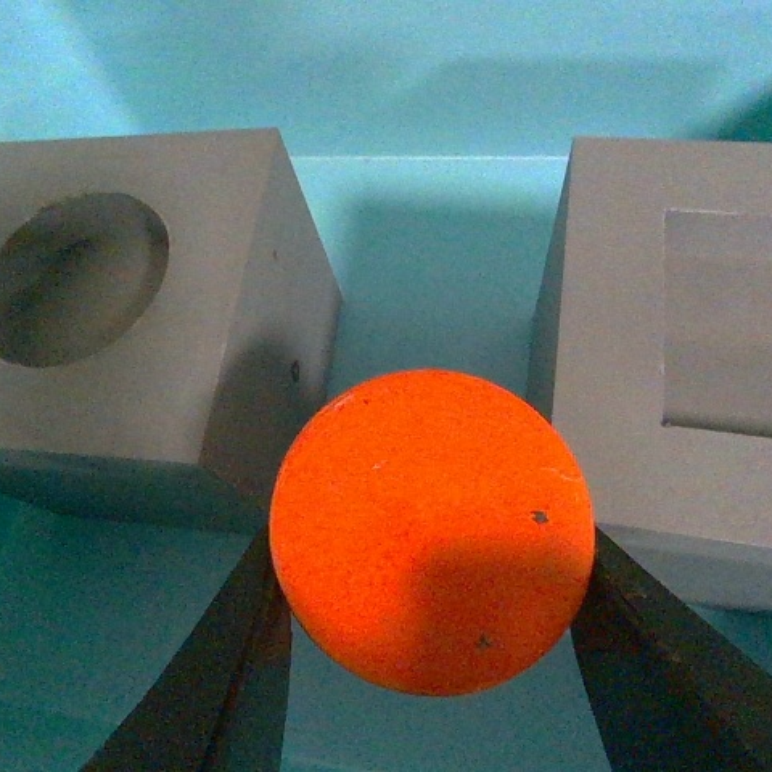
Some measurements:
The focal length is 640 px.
The real-world width of the cylinder is close to 4.3 cm.
Comparing how far the square-recess cube at pixel column 708, row 410 and the round-recess cube at pixel column 97, row 324 are from the camera, the nearer is the square-recess cube.
The distance from the camera to the cylinder comes out to 8.5 cm.
